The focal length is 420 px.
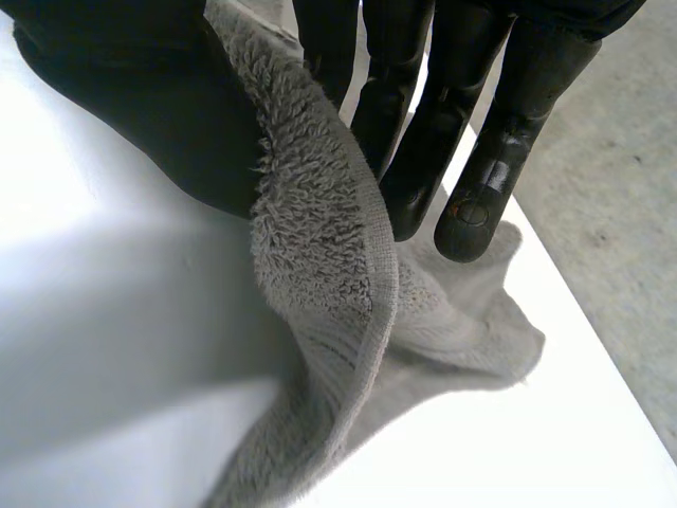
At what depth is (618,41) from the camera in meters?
0.587

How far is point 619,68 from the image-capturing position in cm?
58.9

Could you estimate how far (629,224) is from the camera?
1.954 ft

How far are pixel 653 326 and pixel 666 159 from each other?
0.234 metres

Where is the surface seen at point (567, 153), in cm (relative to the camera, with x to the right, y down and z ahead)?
(35.9, -14.9, 63.9)

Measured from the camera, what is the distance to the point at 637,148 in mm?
583

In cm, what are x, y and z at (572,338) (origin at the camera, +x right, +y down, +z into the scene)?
(31.3, 11.5, 54.3)

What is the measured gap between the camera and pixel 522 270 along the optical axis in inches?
21.76

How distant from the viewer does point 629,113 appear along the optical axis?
586mm

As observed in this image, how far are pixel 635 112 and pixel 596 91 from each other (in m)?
0.062

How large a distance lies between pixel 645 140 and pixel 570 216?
13.9 cm

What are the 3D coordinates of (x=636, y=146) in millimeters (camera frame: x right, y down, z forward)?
(426, -147, 583)

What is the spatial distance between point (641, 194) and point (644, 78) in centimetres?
15.9

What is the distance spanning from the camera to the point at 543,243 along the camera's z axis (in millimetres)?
667

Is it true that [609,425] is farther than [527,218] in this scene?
No

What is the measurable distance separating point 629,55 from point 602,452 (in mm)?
526

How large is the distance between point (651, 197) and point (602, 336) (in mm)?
214

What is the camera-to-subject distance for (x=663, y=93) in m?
0.560

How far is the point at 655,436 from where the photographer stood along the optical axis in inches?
22.38
